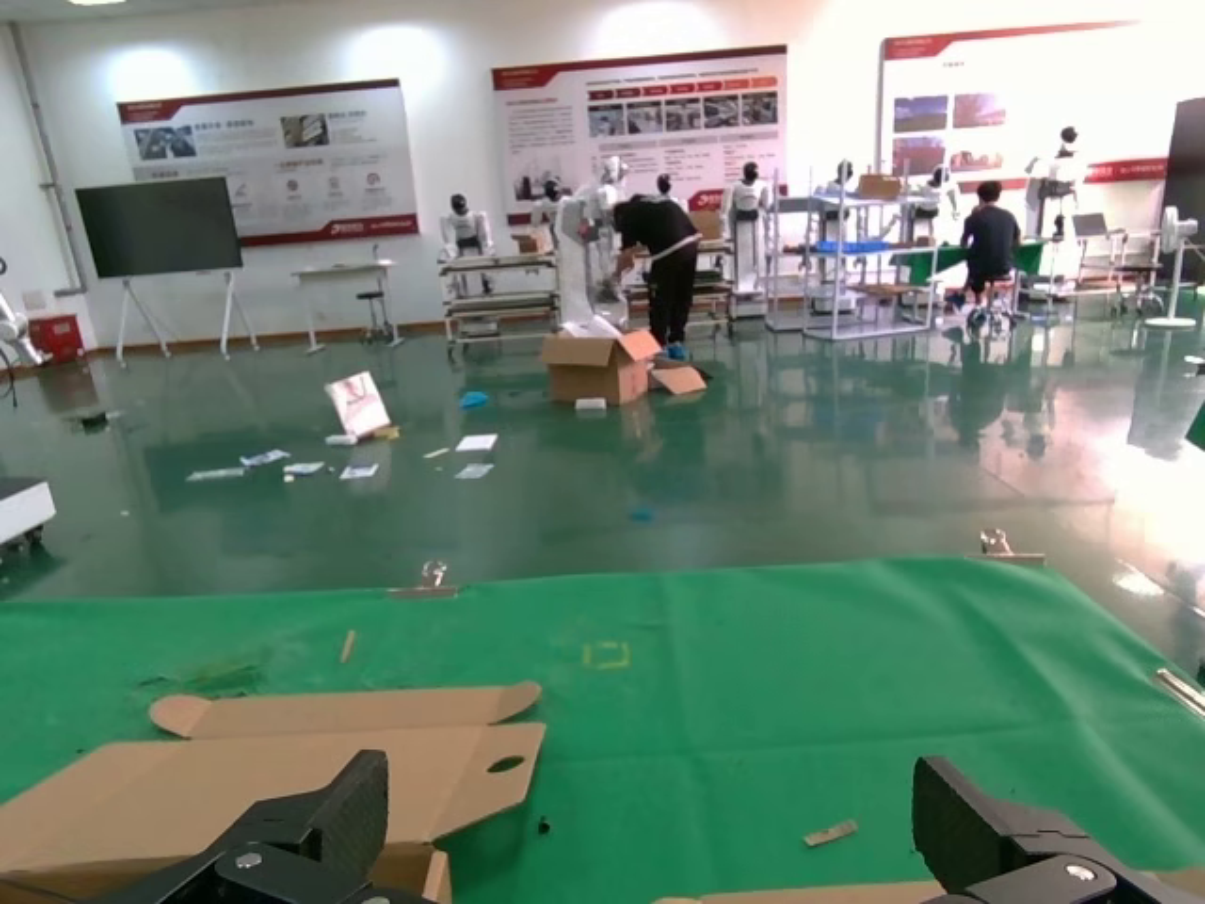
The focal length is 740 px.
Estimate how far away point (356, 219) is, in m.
6.117
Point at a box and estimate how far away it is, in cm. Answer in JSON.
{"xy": [588, 366], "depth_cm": 449.1}
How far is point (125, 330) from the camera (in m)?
6.263
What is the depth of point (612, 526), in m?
2.962
